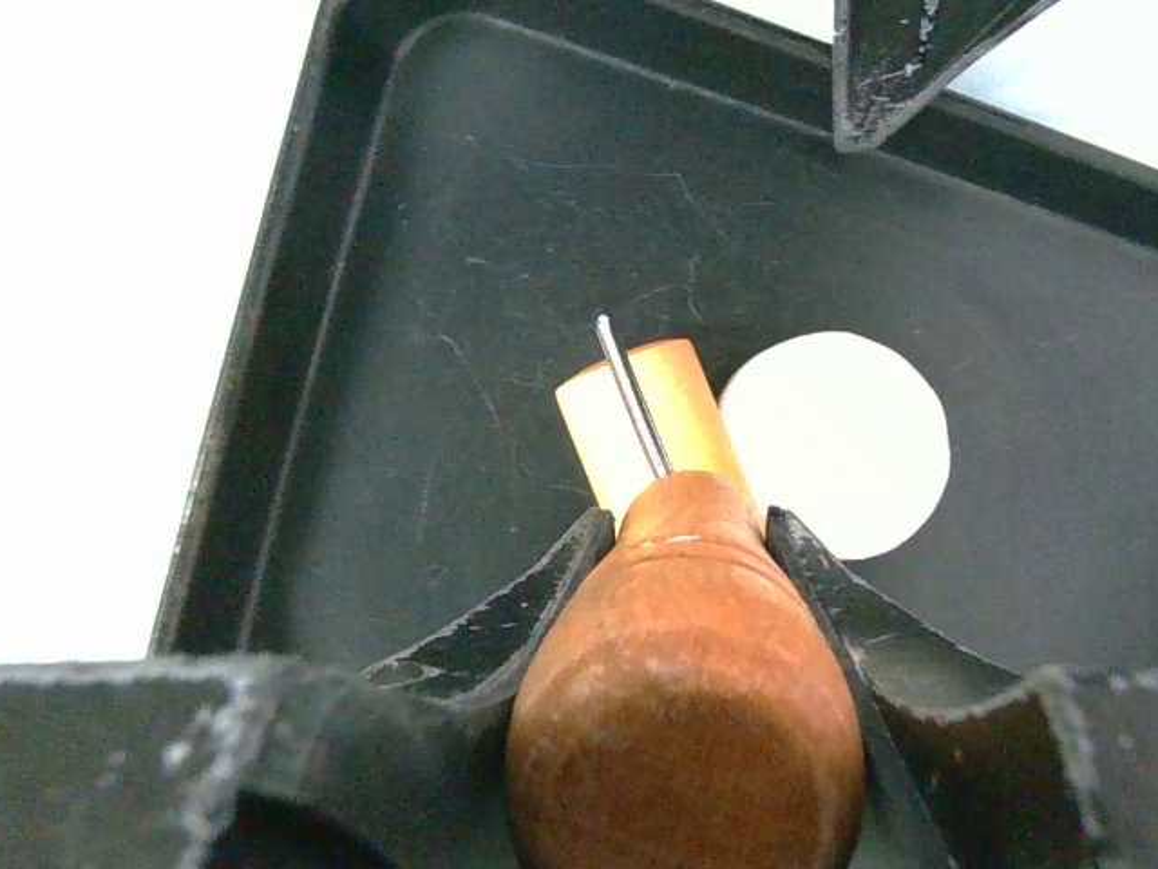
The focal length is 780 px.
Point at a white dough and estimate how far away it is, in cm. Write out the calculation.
Pixel: (829, 402)
Opposite edges: (800, 336), (890, 550)
Apparent size = √((890 − 800)² + (550 − 336)²) = 232 px
Physical size ≈ 7.2 cm
Depth = focal length × physical size / apparent size = 780 × 7.2 / 232 = 24.2 cm
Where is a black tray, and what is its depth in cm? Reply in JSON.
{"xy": [561, 162], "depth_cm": 23.1}
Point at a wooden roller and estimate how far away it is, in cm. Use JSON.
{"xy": [684, 741], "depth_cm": 6.7}
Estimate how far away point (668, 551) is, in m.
0.092
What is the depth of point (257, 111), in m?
0.216
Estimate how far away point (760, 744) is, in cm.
6.7
